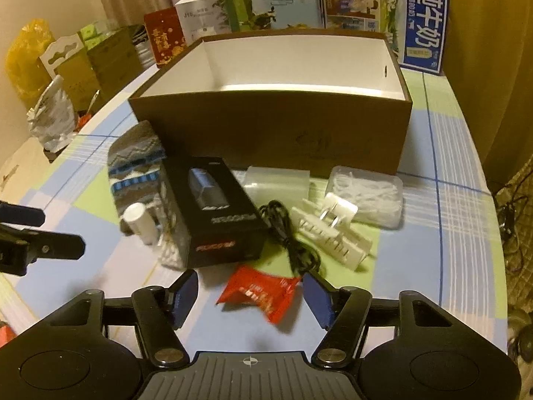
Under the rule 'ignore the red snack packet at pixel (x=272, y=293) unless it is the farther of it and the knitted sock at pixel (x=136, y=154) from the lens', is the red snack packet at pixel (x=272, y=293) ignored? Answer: yes
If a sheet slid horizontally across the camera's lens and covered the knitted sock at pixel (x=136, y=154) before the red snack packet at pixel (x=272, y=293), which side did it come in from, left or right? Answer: left
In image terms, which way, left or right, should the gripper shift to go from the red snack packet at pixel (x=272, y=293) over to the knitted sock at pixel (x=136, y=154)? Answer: left
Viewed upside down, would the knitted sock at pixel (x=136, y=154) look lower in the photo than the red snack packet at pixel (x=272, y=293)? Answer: yes
